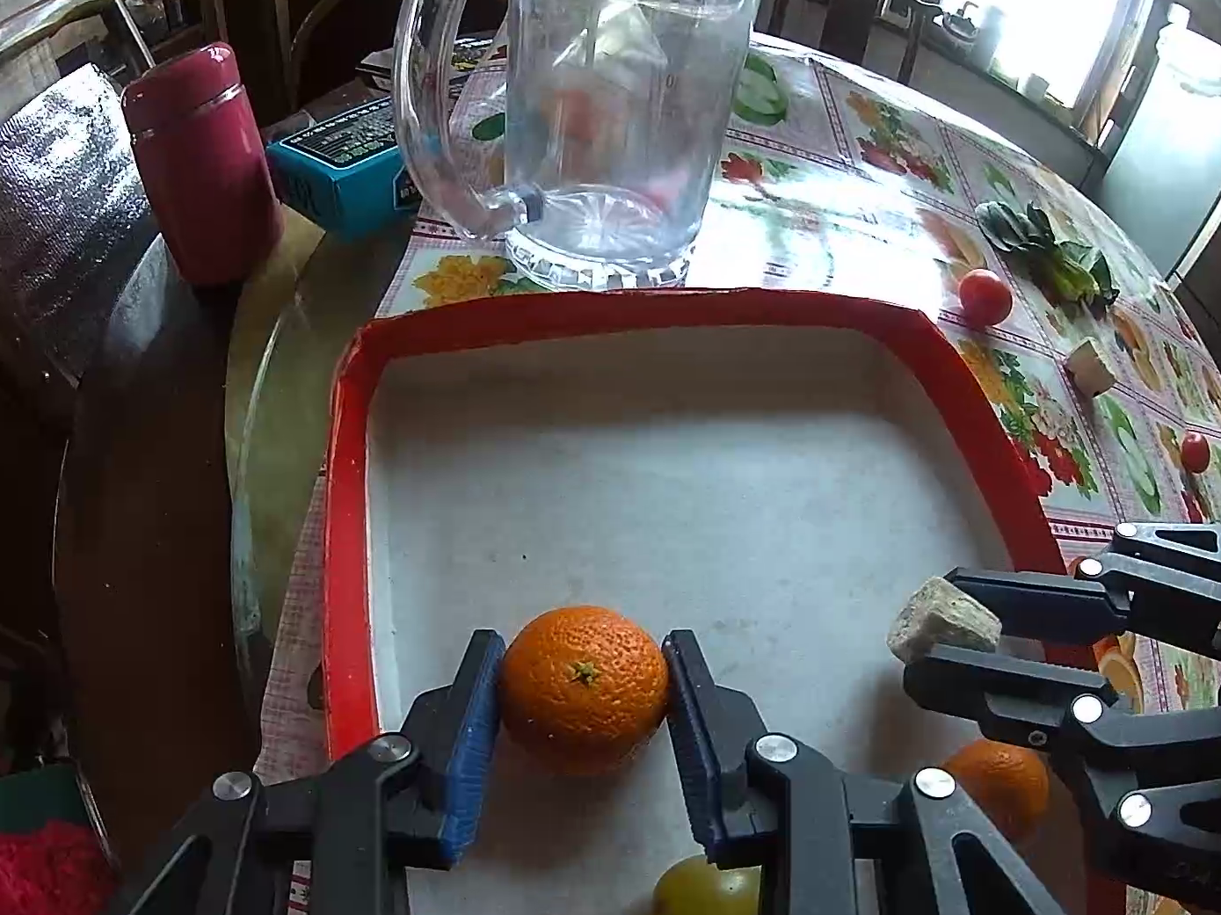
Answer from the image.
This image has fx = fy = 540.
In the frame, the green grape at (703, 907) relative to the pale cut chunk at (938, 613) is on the left.
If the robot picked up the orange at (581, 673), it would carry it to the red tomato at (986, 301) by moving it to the right in the frame.
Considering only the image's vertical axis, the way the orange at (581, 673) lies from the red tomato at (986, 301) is down.
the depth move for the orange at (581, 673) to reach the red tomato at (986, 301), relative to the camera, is farther
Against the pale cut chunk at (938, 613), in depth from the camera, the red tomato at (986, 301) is farther.
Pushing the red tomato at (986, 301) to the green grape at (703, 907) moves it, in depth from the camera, closer
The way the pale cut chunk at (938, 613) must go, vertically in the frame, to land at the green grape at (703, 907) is down.
